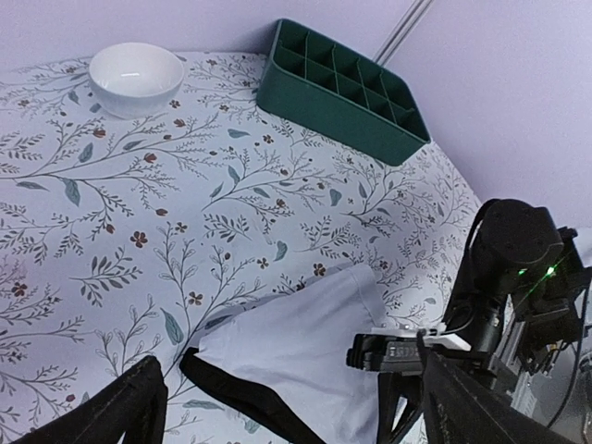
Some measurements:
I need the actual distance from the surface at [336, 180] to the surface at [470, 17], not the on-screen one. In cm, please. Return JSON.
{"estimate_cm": 59.9}
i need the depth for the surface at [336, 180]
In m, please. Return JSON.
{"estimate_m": 0.456}
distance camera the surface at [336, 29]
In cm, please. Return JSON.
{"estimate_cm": 63.4}
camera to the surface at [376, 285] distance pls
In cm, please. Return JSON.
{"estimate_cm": 38.2}
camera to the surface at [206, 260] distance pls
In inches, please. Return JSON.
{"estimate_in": 11.9}
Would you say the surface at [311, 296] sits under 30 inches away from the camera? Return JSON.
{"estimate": true}
